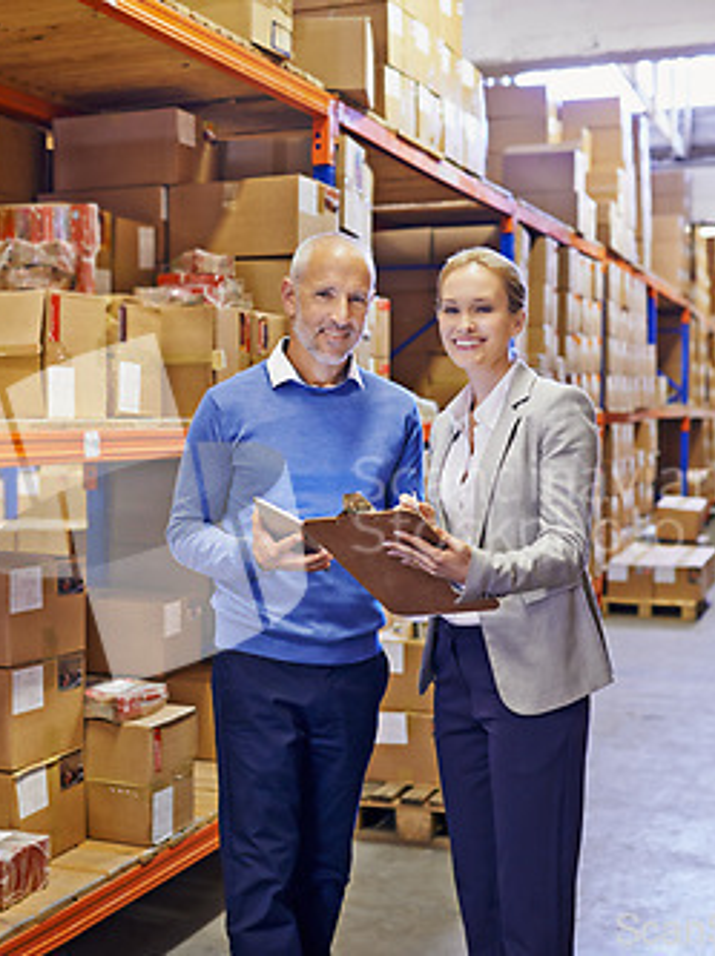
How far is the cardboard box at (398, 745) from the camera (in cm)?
481.6
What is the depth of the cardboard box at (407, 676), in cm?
476.6
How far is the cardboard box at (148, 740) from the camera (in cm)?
373.6
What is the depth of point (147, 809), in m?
3.739
